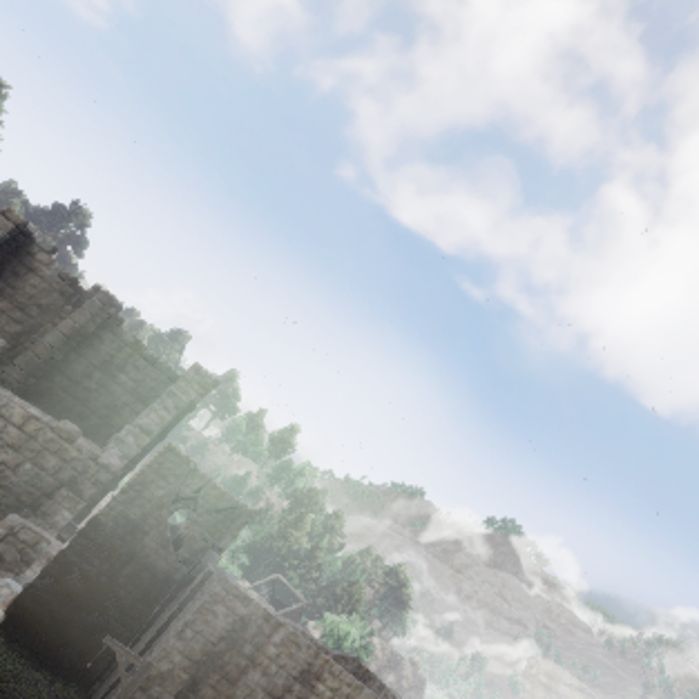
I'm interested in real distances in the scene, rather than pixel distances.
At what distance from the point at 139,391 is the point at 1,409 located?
393 inches

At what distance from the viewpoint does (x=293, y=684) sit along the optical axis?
24680mm

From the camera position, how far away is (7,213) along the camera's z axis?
30.5m

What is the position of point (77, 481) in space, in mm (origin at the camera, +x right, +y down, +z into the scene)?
(-7347, 3758, 21908)

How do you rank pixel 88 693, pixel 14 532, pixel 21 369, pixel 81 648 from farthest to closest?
pixel 81 648 > pixel 88 693 > pixel 21 369 > pixel 14 532

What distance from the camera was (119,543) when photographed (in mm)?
37438

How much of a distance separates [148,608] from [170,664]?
14.0 metres

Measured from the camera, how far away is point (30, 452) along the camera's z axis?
2177 centimetres

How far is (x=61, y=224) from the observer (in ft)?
259

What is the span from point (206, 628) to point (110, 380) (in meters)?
11.7

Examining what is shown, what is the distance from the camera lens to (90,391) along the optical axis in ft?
103

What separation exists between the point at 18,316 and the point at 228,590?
14247mm

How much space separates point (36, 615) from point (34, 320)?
1445 centimetres

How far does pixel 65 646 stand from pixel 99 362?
14.4 metres

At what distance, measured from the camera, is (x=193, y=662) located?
24005 mm

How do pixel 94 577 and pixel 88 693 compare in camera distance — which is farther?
pixel 94 577

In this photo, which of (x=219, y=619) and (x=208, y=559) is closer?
(x=219, y=619)

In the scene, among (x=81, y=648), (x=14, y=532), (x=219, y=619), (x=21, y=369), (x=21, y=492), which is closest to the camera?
(x=14, y=532)

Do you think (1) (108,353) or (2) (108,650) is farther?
(2) (108,650)

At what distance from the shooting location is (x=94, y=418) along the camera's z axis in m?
31.2

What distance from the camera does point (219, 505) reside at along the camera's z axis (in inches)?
1731

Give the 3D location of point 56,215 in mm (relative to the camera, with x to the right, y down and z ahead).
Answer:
(-28052, -13240, 78788)

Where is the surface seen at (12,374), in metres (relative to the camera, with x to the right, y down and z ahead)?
(-12.31, 1.00, 30.10)
